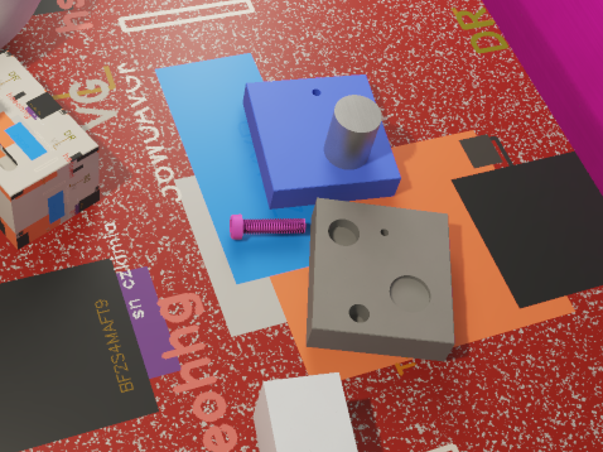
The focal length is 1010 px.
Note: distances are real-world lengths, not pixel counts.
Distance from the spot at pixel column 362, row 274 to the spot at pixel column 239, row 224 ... 8.3 centimeters
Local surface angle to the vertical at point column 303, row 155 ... 90 degrees
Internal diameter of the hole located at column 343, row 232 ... 2.0 centimeters
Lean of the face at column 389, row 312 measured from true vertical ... 89 degrees
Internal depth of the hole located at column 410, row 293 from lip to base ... 0.3 centimeters
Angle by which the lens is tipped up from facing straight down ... 34 degrees
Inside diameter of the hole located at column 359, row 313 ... 1.2 centimeters
